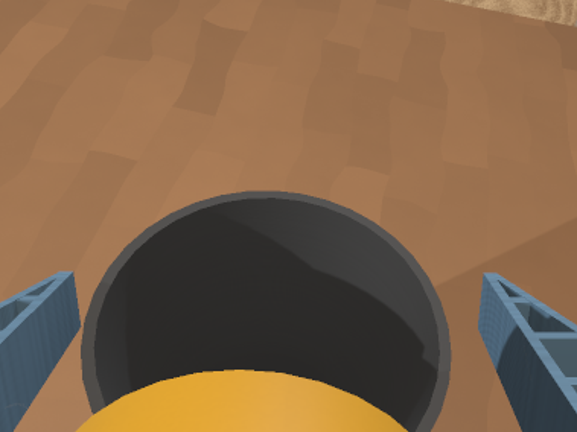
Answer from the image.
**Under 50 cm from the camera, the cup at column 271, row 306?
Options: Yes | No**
Yes

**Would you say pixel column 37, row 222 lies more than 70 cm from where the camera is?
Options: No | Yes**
No

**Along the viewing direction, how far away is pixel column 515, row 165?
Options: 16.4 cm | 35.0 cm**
35.0 cm

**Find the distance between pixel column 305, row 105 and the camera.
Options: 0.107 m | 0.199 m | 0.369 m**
0.369 m

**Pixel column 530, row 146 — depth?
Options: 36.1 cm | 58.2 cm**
36.1 cm

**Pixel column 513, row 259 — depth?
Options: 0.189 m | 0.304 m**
0.304 m

